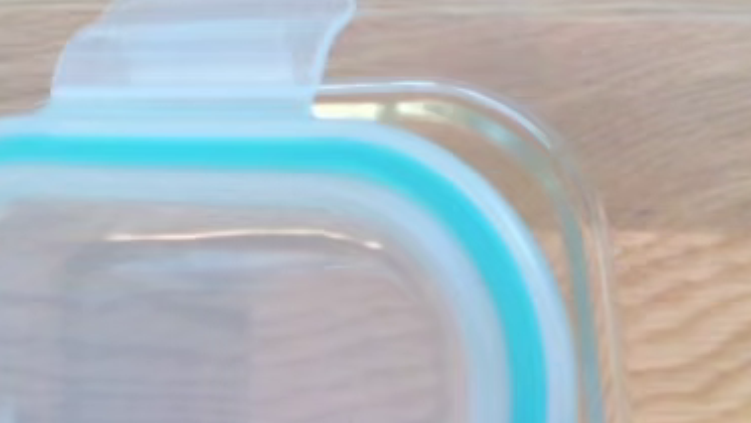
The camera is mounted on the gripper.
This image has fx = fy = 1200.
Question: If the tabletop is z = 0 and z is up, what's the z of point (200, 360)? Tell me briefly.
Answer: Its height is 0.000 m.

